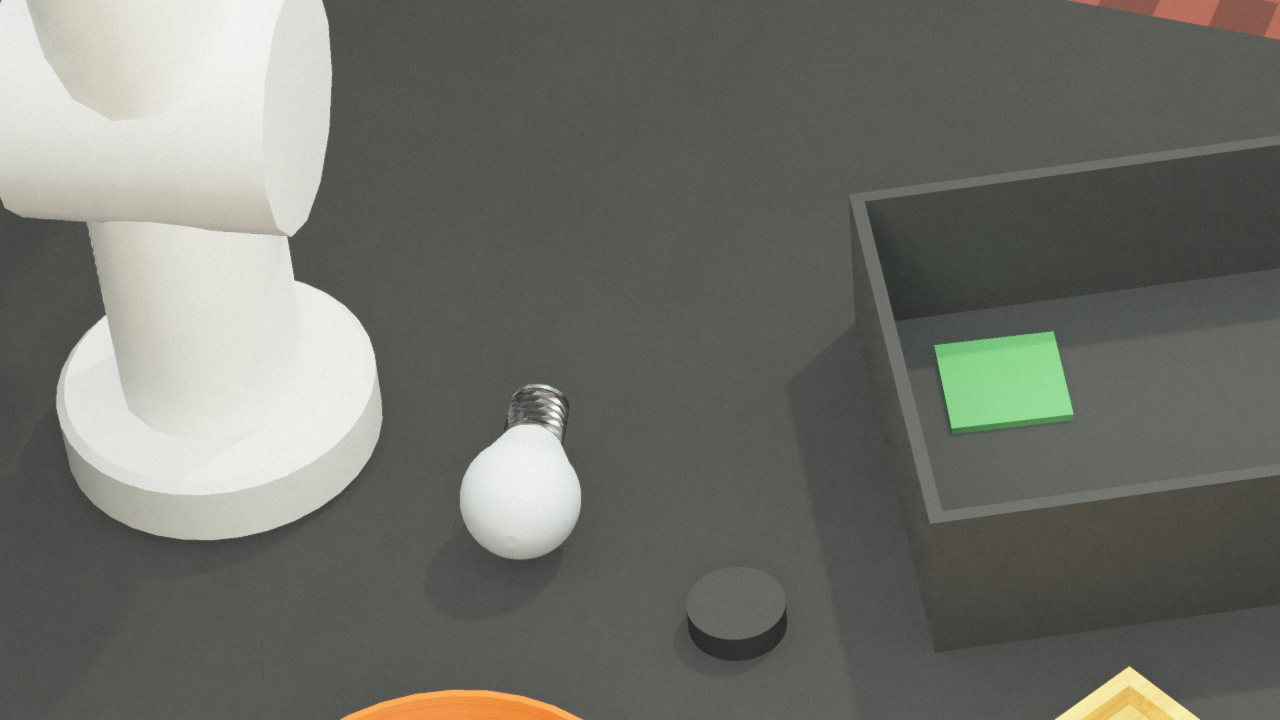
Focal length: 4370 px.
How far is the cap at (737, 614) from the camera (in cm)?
176.6
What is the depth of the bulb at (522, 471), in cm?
182.1
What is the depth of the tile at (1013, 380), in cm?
187.8
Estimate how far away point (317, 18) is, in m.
1.775
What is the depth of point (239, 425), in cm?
184.0
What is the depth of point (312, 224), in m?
1.991
